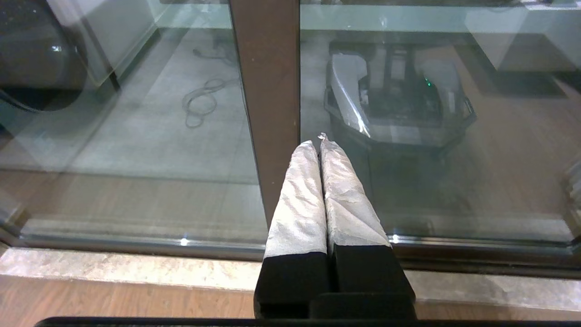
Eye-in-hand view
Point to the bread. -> not found
What's the camera's distance to the pale stone sill at pixel (136, 268)? -> 33.1 inches
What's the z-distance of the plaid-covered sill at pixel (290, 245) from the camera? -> plaid-covered sill not found
